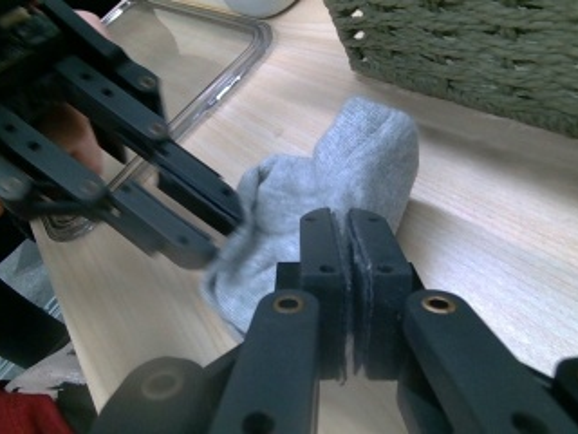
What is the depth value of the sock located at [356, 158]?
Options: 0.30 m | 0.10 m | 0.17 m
0.10 m

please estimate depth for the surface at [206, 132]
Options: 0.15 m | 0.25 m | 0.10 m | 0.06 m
0.25 m

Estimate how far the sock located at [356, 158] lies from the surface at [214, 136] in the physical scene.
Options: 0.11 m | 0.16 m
0.16 m

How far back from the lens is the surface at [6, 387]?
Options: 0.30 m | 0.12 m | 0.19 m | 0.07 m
0.30 m

